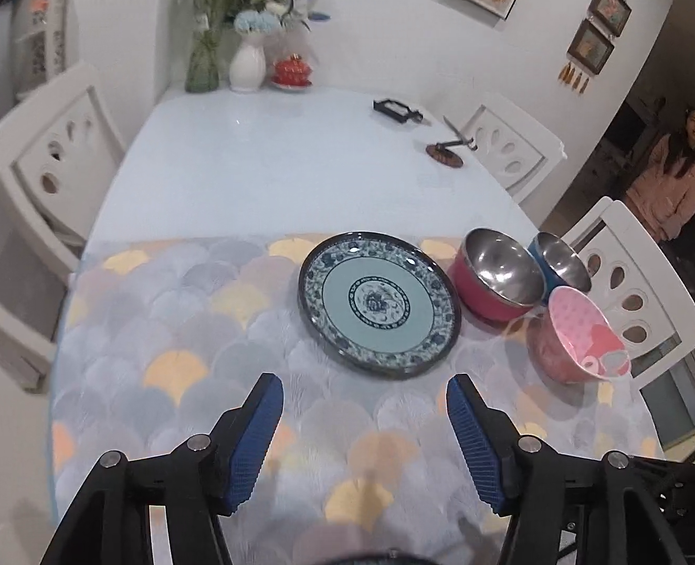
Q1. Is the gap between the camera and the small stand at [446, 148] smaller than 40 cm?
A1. No

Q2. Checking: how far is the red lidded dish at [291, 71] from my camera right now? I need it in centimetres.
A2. 68.9 cm

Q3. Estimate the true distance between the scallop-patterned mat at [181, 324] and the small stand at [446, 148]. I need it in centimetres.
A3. 70.4 cm

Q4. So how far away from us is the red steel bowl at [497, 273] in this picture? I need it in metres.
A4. 0.388 m

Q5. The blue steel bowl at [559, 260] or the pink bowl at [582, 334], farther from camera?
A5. The blue steel bowl

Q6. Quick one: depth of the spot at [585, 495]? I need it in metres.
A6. 0.054 m

